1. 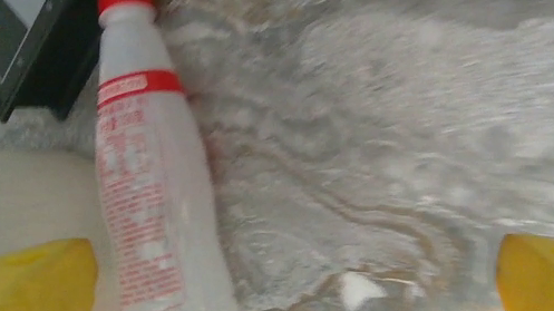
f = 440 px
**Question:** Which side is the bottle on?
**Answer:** left

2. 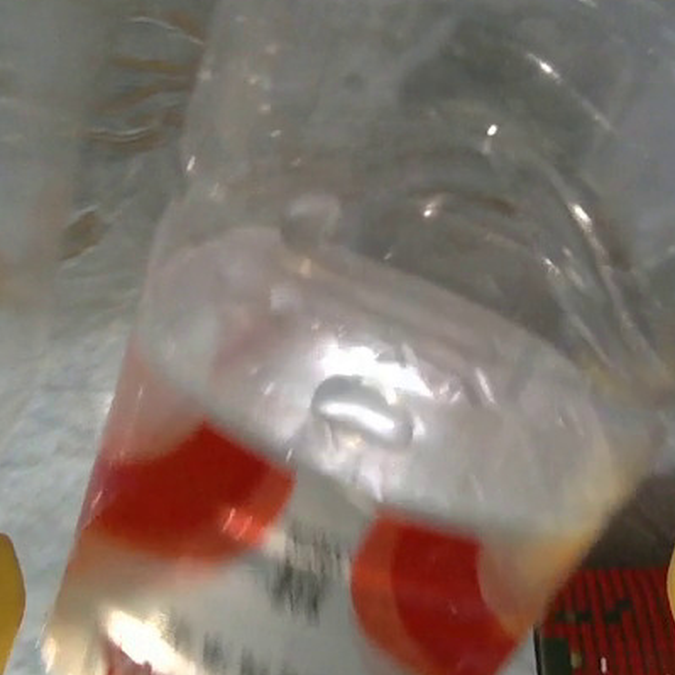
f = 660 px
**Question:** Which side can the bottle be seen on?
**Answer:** right

